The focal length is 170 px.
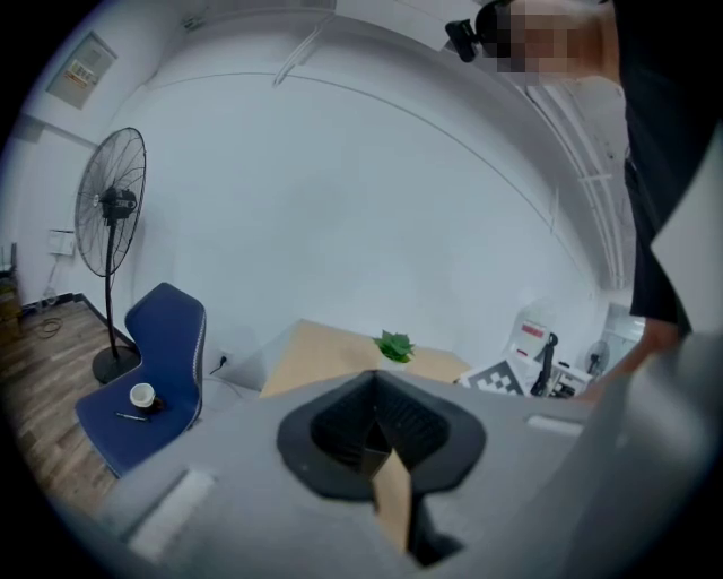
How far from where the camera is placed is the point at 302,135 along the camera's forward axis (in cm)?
69.1

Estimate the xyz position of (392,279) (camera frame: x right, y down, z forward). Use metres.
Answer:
(0.140, -0.041, 0.903)

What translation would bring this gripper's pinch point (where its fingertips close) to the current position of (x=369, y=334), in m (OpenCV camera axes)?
(0.012, 0.203, 0.809)

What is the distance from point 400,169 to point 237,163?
875 mm

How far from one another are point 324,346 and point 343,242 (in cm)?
49.4

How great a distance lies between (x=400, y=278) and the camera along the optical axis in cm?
91.1

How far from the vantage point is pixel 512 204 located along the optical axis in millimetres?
1017

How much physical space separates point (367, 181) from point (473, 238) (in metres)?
0.74

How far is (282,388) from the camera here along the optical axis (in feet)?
1.15

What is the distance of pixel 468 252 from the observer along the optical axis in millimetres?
980

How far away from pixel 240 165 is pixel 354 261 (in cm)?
80.1

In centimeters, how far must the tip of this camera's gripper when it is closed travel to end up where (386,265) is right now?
80.0

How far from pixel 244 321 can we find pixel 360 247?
2.368 feet

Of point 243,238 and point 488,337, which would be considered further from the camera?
point 488,337

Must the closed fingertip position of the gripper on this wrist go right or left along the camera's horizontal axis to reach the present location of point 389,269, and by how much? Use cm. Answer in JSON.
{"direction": "right", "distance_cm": 11.2}

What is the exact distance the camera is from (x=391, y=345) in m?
0.53

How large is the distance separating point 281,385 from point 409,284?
765mm

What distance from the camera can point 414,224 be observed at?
88.3 centimetres

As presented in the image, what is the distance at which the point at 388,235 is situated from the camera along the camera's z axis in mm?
864

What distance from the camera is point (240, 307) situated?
2.492 ft

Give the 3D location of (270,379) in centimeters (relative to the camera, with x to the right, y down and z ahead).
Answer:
(-24.0, 23.0, 36.5)

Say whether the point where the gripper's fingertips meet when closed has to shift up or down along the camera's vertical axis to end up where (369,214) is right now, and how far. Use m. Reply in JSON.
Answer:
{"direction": "up", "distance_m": 0.427}

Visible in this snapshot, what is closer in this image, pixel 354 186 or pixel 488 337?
pixel 354 186

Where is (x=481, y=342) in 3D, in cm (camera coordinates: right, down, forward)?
(87.7, 41.5, 112.3)

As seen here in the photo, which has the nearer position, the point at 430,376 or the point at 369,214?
the point at 430,376
